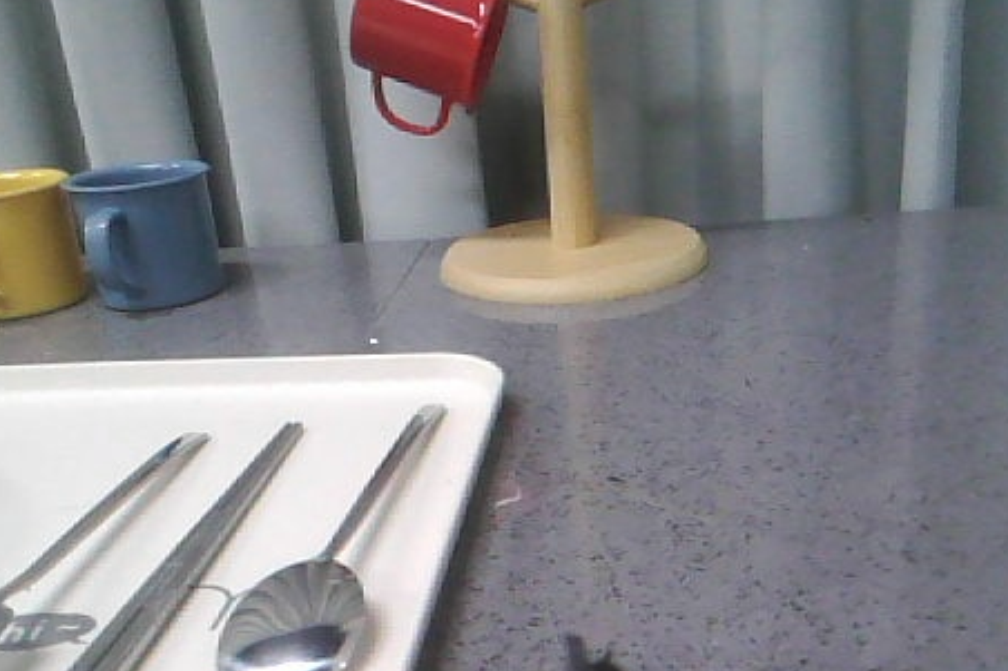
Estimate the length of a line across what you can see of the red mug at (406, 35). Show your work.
True size ≈ 7.1 cm
Edges: (353, 21), (493, 60)
Size in pixels = √((493 − 353)² + (60 − 21)²) = 145 px
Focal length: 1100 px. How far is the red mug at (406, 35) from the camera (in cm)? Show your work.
Depth = focal length × true size ÷ size in pixels = 1100 × 7.1 ÷ 145 = 53.9 cm
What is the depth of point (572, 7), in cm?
55.3
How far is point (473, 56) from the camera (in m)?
0.548
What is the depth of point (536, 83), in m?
0.678
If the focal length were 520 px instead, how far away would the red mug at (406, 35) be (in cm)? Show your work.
Depth = focal length × true size ÷ size in pixels = 520 × 7.1 ÷ 145 = 25.5 cm
